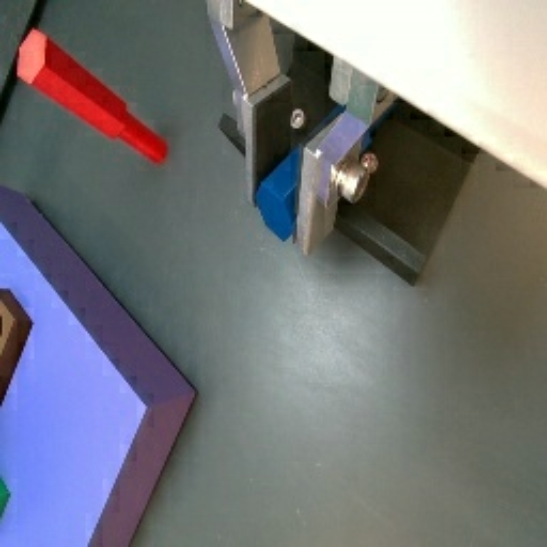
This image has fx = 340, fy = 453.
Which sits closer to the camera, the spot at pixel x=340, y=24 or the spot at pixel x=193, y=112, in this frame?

The spot at pixel x=340, y=24.

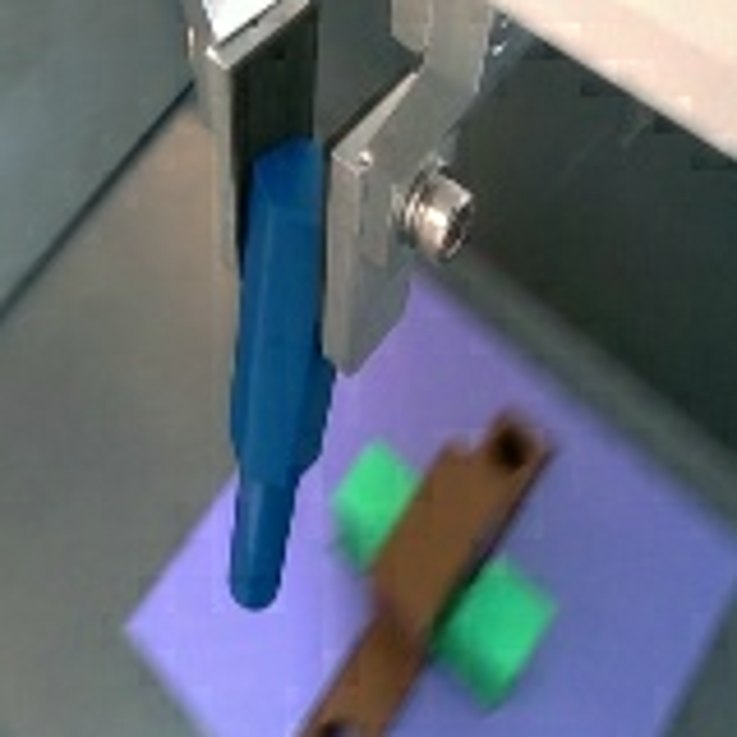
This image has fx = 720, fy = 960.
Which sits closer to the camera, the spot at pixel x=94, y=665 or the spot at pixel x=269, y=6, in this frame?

The spot at pixel x=269, y=6.

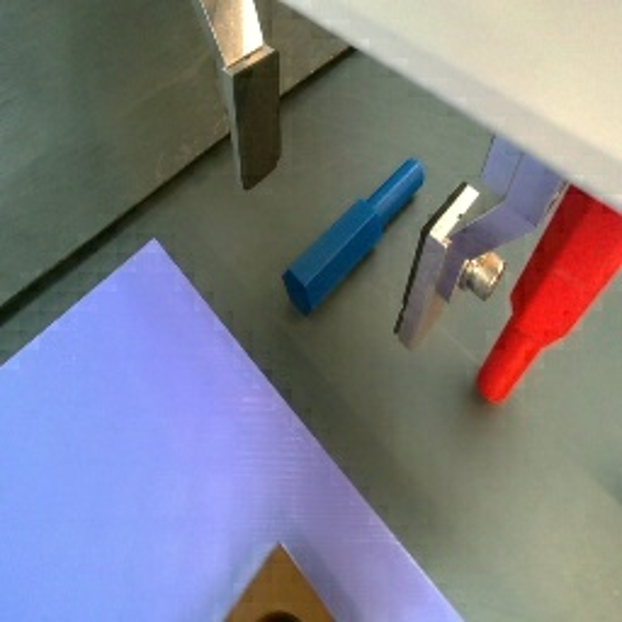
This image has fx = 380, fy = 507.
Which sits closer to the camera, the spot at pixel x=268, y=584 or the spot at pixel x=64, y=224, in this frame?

The spot at pixel x=268, y=584.

